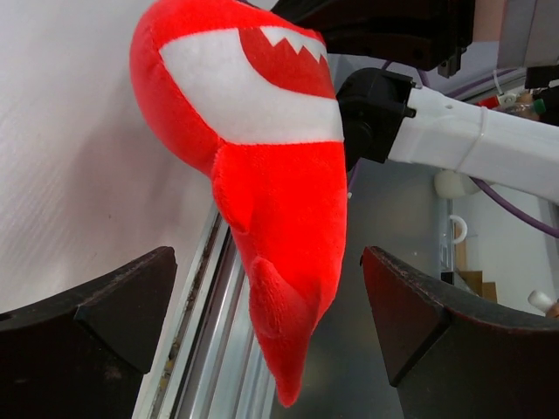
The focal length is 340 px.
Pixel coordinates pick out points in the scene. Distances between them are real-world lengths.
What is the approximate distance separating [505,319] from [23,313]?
105 mm

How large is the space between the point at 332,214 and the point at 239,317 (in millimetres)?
205

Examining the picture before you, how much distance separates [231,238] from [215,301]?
0.064m

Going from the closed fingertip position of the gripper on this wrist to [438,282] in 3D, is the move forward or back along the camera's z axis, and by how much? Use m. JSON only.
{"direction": "back", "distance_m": 0.050}

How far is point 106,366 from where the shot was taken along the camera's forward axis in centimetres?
9.3

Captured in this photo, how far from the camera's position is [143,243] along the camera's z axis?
0.269 m

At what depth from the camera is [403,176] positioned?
26.61 inches

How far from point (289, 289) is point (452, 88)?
0.632 meters

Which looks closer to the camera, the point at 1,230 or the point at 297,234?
the point at 297,234

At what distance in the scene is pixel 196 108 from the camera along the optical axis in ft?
0.486

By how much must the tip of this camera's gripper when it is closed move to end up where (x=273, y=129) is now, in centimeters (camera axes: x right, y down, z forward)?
(0.2, -5.4, 0.4)

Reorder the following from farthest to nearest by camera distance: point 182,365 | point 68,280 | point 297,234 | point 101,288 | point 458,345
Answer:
point 182,365, point 68,280, point 297,234, point 101,288, point 458,345

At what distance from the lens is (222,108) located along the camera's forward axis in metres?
0.149

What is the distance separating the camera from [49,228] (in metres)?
0.223

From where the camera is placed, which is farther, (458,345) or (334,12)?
(334,12)

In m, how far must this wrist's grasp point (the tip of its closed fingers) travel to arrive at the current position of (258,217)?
0.016

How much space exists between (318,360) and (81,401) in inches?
13.52

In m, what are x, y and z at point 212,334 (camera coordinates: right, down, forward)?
(-0.061, 0.105, 0.299)

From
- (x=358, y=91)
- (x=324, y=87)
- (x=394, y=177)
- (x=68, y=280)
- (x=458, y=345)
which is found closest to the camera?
(x=458, y=345)

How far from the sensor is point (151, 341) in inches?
4.84

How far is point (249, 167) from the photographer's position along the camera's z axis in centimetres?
14.7

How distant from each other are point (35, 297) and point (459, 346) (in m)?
0.238

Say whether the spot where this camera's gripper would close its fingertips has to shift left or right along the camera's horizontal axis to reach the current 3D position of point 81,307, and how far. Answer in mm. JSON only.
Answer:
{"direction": "left", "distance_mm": 43}

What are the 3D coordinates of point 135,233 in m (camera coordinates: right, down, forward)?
(-0.114, 0.015, 0.265)

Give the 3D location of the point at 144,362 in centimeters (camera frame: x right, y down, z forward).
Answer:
(-4.7, 5.1, 11.7)

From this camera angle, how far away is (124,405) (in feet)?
0.336

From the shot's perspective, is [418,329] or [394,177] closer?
[418,329]
